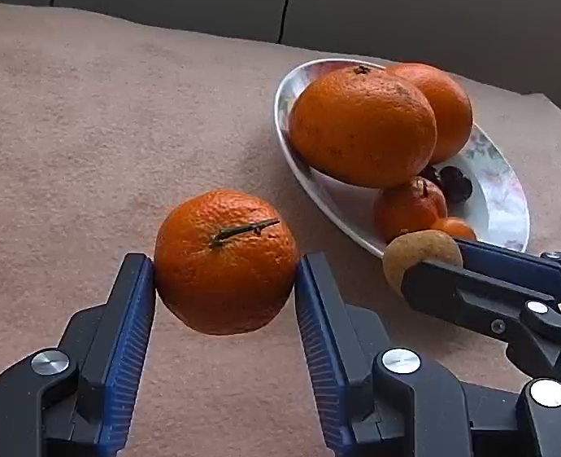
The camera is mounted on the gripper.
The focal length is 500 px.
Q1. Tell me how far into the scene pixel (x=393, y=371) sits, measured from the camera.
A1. approximately 8.2 cm

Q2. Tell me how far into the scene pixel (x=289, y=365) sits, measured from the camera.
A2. approximately 20.5 cm

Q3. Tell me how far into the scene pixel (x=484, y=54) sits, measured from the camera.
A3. approximately 63.8 cm

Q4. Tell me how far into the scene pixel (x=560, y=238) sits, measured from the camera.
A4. approximately 35.2 cm

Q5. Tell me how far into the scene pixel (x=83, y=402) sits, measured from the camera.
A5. approximately 7.5 cm

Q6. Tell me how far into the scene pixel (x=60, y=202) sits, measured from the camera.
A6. approximately 20.8 cm

